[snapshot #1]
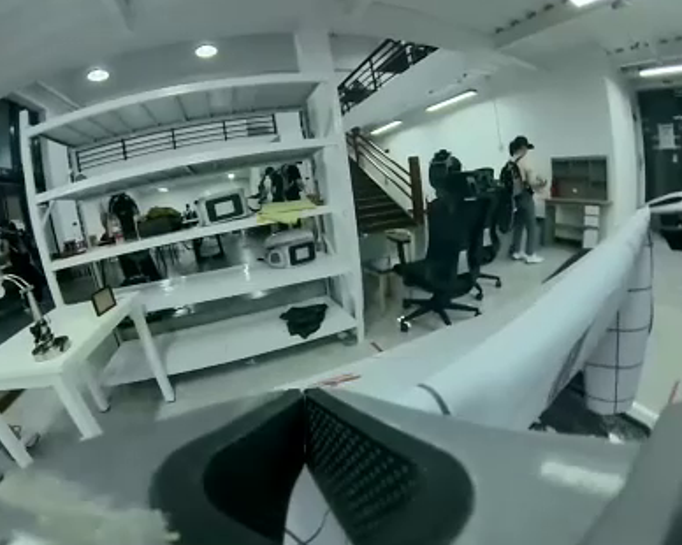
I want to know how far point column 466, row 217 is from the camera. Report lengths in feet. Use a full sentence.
Point column 466, row 217 has a depth from the camera of 5.3ft.
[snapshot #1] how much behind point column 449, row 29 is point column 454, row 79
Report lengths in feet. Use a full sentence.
Along the depth axis, point column 454, row 79 lies beyond point column 449, row 29 by 4.3ft.
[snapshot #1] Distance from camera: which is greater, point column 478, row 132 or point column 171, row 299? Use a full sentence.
For point column 478, row 132 versus point column 171, row 299, the deeper object is point column 478, row 132.
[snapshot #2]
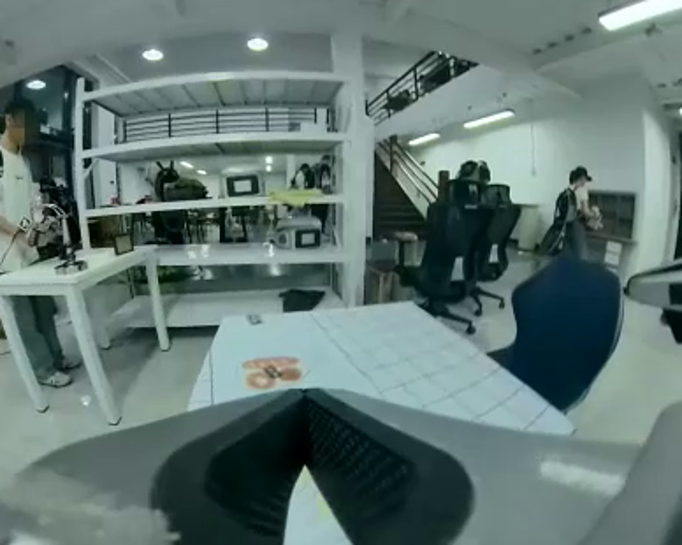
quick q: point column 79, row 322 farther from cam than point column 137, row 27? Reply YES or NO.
NO
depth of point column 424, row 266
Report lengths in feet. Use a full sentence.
Point column 424, row 266 has a depth from the camera of 6.1ft.
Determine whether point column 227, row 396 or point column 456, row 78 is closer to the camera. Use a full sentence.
Looking at point column 227, row 396 and point column 456, row 78, the camera sits closer to point column 227, row 396.
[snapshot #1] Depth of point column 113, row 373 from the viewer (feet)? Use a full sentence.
From the look of it, point column 113, row 373 is 4.6ft from the camera.
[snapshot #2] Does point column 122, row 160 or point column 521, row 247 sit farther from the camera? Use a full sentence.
Between point column 122, row 160 and point column 521, row 247, the more distant from the lens is point column 521, row 247.
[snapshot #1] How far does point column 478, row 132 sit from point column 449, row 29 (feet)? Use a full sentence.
Measured point to point, point column 449, row 29 and point column 478, row 132 are 8.2ft apart.
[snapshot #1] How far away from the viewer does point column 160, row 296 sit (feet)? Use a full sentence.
From the look of it, point column 160, row 296 is 5.0ft from the camera.
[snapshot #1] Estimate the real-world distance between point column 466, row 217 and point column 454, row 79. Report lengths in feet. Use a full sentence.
The estimated distance from point column 454, row 79 to point column 466, row 217 is 11.2ft.
